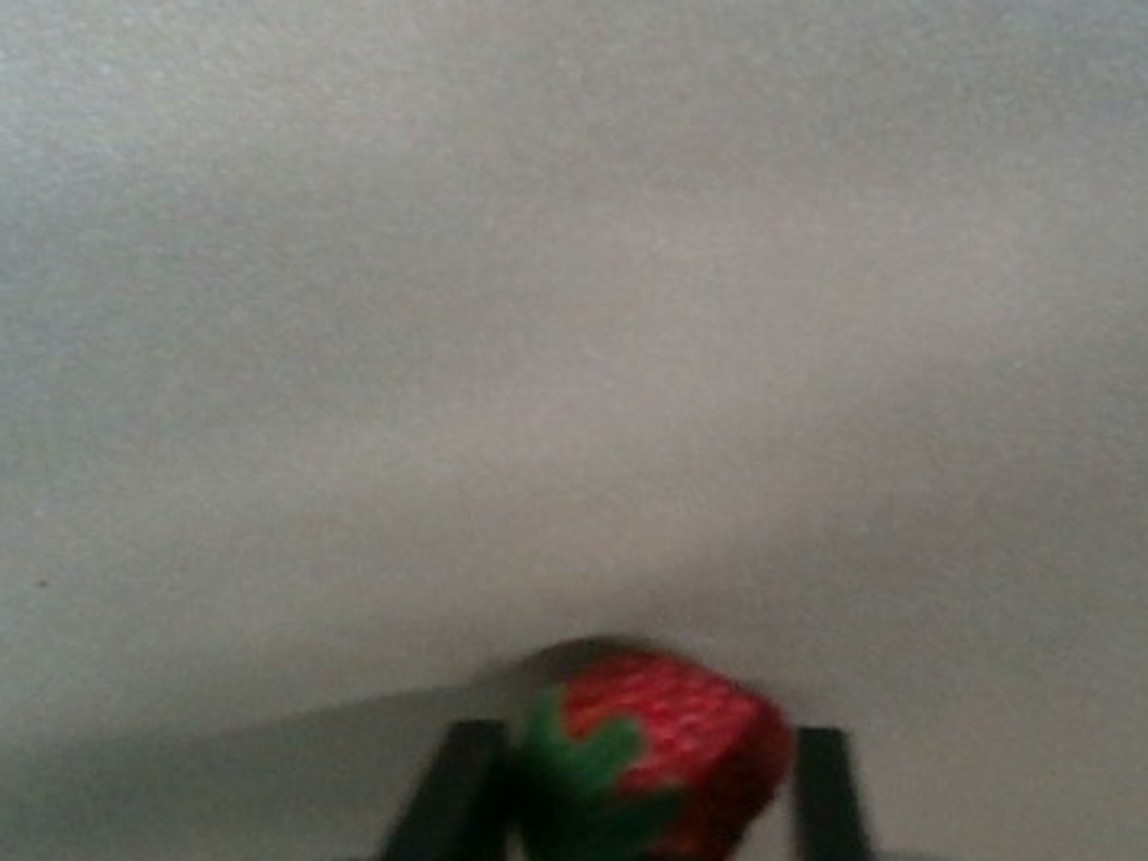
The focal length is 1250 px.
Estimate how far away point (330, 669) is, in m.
0.162
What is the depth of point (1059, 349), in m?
0.163
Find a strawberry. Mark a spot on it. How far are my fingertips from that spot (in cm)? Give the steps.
Where the fingertips would meet: at (647, 844), depth ≈ 16.4 cm
Strawberry: at (653, 785), depth ≈ 14.6 cm
Forward = object depth - fingertip depth = 14.6 - 16.4 = -1.8 cm
Right of the fingertips ≈ 0.2 cm
Down from the fingertips ≈ -1.4 cm
Total distance = √(forward² + right² + down²) = √((-1.8)² + 0.2² + (-1.4)²) = 2.3 cm
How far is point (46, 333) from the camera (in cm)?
14.8
